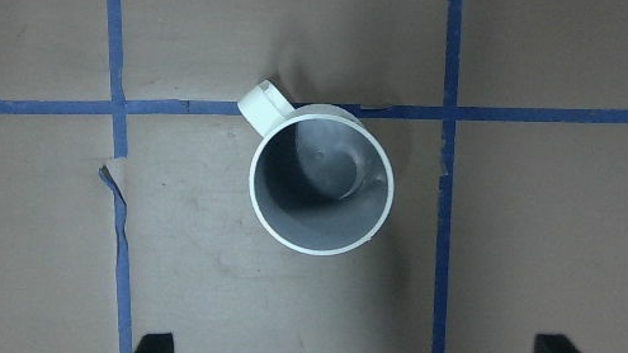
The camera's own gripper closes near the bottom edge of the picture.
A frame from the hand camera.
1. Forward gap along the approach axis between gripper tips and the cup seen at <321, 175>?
Something like 11 in.
